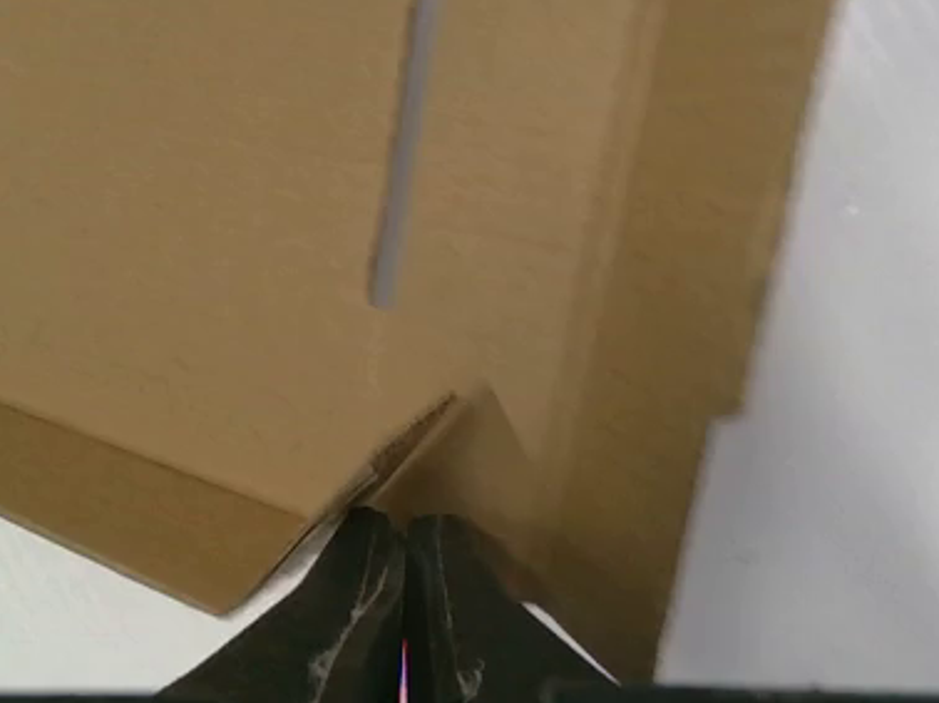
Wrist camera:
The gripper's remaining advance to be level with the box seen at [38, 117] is 9.6 centimetres.
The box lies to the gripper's left.
